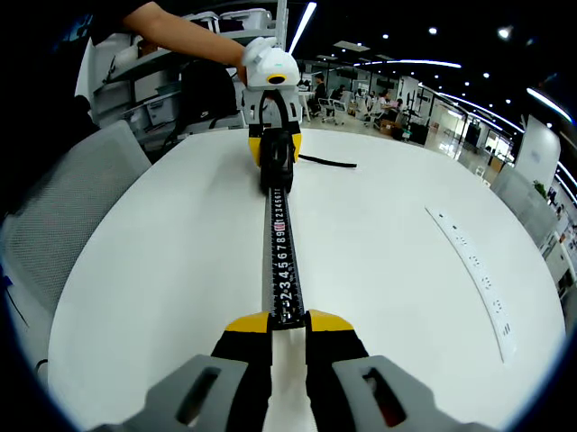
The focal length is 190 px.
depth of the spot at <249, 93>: 240 mm.
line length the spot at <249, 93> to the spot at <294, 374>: 346 mm.
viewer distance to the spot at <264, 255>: 193 mm.
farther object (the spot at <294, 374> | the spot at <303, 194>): The spot at <303, 194>.
